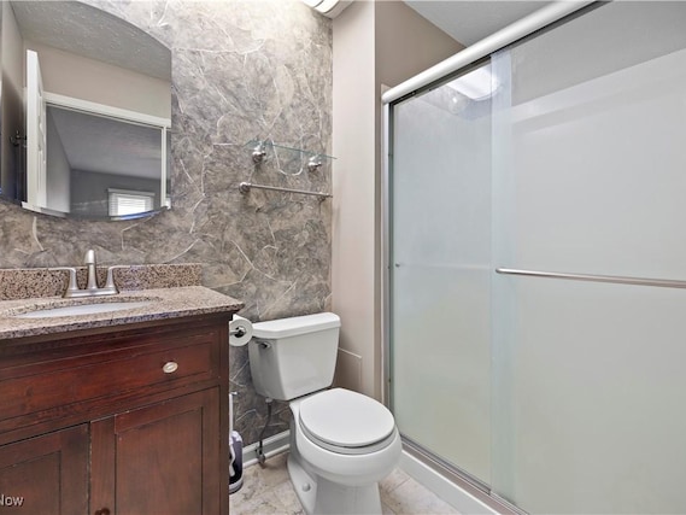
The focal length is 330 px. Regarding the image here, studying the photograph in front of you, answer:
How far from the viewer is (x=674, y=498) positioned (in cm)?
97

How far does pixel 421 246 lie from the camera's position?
1649 millimetres

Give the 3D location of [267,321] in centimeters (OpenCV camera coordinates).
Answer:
(-39, 33, 172)

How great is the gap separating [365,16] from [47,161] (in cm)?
160

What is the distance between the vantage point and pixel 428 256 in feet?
5.31

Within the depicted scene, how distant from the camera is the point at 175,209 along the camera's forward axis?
1.47 m

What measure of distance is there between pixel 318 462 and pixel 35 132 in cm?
156

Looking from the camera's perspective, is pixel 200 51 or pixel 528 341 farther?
pixel 200 51

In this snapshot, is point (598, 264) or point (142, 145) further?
point (142, 145)

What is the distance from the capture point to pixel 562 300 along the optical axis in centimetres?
117

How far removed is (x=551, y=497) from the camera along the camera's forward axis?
3.96ft

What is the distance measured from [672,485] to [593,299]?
0.56 metres

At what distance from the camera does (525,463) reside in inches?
50.2

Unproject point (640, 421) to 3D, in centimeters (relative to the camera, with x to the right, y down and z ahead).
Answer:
(91, 50, 102)

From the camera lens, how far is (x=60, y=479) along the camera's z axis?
815 mm

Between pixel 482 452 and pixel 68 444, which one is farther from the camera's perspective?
pixel 482 452

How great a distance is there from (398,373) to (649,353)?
1048 mm

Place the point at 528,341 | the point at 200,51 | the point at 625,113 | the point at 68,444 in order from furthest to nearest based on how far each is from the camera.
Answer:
the point at 200,51, the point at 528,341, the point at 625,113, the point at 68,444

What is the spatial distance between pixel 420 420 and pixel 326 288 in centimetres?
85

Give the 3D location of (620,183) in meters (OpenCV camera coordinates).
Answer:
(0.87, -0.23, 1.04)

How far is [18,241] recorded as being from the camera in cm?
116

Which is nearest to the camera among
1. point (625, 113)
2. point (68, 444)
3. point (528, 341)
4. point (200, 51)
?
point (68, 444)

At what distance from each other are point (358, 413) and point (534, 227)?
1.01 metres
